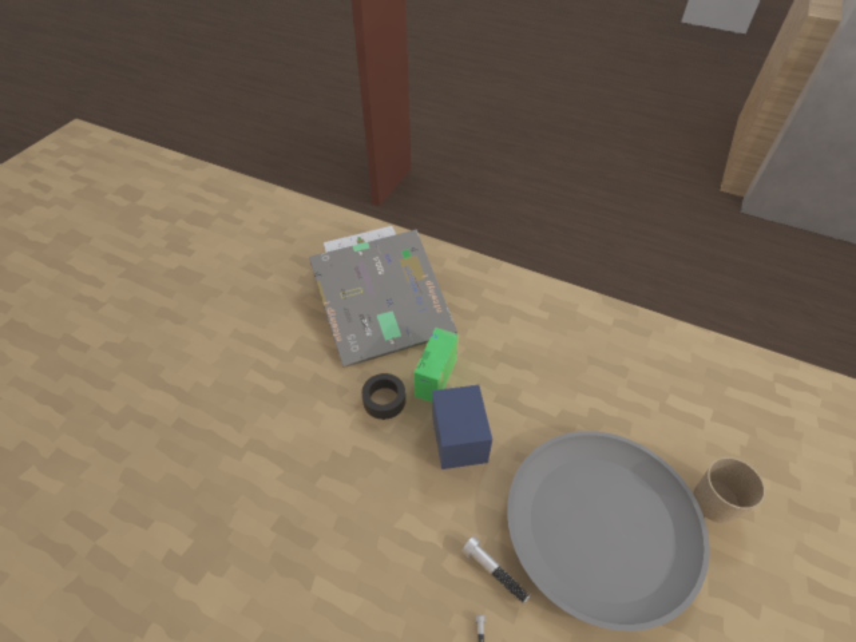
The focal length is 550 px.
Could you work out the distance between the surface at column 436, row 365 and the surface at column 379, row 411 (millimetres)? 78
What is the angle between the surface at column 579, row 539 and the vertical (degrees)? 90
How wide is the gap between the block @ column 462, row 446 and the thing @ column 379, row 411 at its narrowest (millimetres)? 32
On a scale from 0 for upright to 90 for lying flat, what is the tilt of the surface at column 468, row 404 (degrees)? 90
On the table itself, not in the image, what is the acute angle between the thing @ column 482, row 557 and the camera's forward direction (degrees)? 45
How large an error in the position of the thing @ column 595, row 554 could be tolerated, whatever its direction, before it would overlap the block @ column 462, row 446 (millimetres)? 31
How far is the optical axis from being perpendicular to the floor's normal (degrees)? 51
